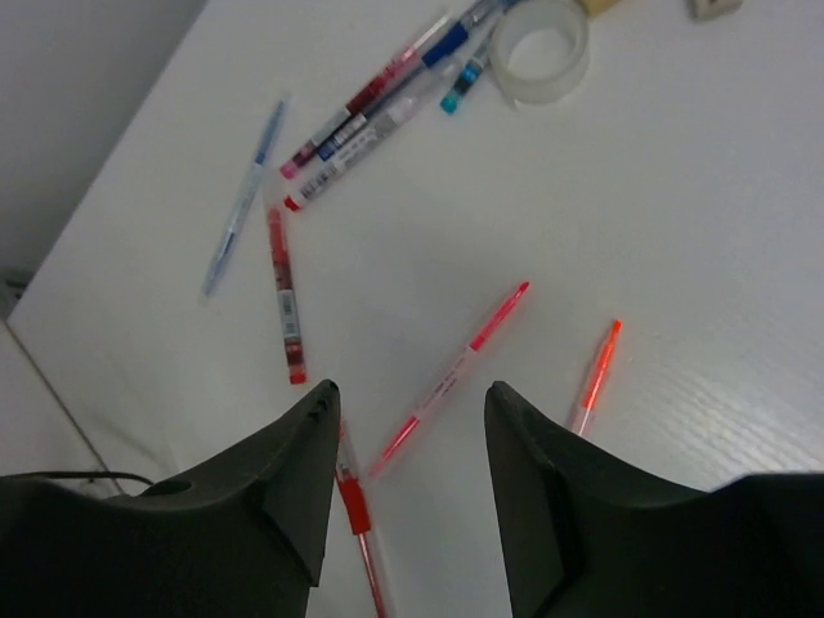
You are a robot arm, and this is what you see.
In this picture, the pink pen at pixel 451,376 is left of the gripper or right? right
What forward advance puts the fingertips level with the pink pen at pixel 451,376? 0.08 metres
